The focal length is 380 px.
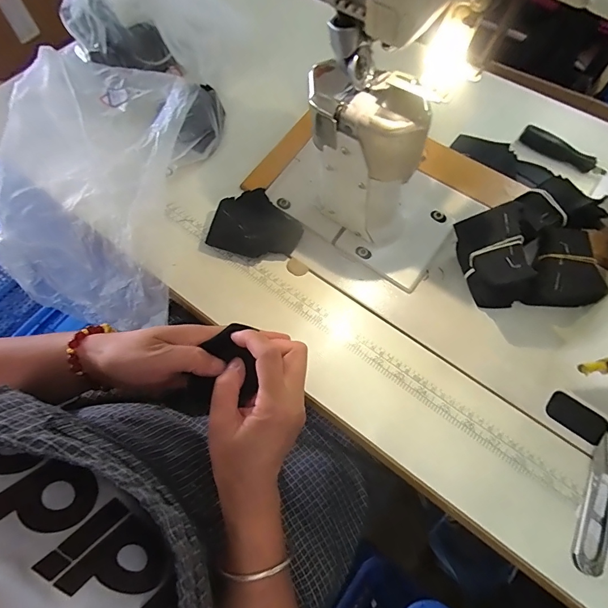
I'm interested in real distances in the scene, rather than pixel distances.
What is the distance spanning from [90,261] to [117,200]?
0.305 feet

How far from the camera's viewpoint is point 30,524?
22.6cm

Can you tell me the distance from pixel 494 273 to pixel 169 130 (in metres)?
0.362

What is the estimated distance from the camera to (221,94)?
0.502 m

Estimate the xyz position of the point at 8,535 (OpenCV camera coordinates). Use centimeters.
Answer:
(-16.5, 12.9, 21.5)

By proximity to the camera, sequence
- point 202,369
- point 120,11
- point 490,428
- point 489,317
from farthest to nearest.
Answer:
point 120,11 > point 489,317 > point 490,428 > point 202,369

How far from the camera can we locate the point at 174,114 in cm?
41.4

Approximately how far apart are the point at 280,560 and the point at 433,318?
0.263 meters

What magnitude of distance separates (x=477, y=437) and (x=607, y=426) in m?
0.122

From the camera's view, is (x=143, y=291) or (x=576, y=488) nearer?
(x=576, y=488)

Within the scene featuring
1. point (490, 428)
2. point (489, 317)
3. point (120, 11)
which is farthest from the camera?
point (120, 11)

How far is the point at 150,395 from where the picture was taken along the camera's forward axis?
52.0 centimetres

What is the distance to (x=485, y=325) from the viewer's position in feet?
1.284

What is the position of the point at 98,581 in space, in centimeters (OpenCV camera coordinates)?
(-11.4, 15.3, 21.4)

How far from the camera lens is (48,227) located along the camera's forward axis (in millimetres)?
458

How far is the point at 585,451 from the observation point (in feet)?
1.138

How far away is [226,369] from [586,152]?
519 millimetres

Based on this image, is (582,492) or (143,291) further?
(143,291)

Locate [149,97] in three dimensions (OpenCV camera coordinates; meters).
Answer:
(-0.186, -0.248, 0.445)

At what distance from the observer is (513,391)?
371mm

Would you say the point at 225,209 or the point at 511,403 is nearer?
the point at 511,403

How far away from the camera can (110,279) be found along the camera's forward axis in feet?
1.497

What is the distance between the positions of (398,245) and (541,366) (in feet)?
0.608
